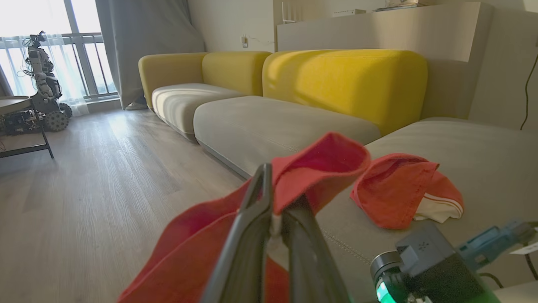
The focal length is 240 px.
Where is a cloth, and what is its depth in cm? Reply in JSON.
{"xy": [401, 193], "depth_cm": 47.0}
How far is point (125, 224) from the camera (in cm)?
105.5
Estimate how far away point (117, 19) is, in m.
2.826
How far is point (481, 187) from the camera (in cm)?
56.8
